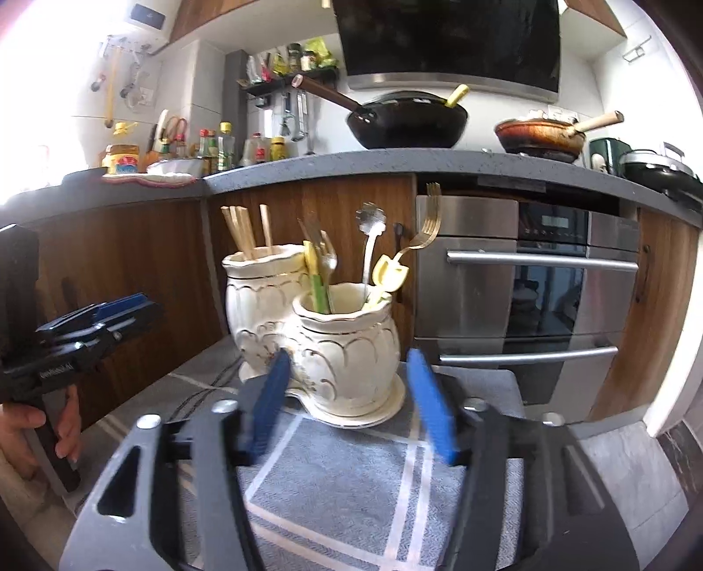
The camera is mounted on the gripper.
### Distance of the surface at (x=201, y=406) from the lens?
Close to 24.6 centimetres.

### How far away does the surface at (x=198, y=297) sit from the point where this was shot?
56.0 centimetres, roughly.

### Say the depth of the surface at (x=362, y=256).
Estimated at 52.1 centimetres.

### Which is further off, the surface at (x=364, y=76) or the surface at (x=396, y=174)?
The surface at (x=364, y=76) is the more distant one.

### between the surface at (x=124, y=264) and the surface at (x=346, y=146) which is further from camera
The surface at (x=346, y=146), by depth.

